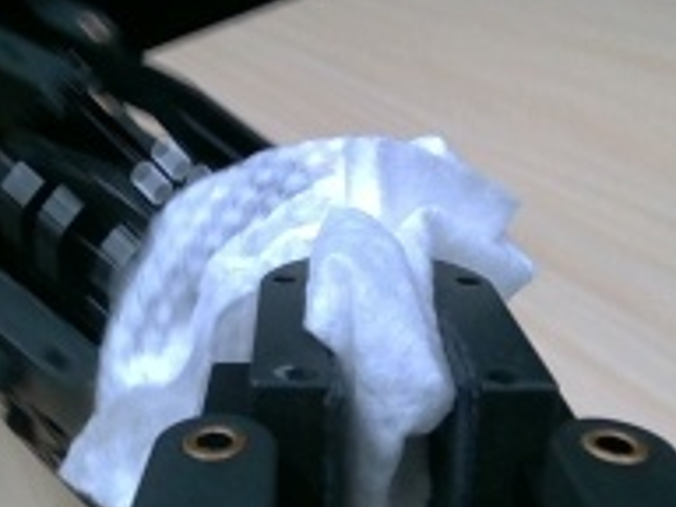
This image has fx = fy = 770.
Q: Distance of the point at x=508, y=93 from the lens? Give it in centimetres. Digits only.
A: 41.8
Q: Is the point at x=660, y=290 more distant from the camera than 69 centimetres?
A: no
Q: Please report the distance between the lens and the point at x=276, y=79. Give it in centimetres. Digits only.
A: 46.5
Q: what depth is the point at x=607, y=86 at
Give it in centimetres. Digits only.
A: 41.3
Q: Tell me how far into the scene the point at x=318, y=47 sits, measured from the camera. Give it in centimetres. Digits only.
A: 49.6
Q: how far away is the point at x=639, y=413 from the camera in this shot
Give it in centimetres. Digits only.
A: 24.1
Q: how far away is the point at x=163, y=360 from the camera in this shot
Give it in centimetres. Digits only.
A: 9.5
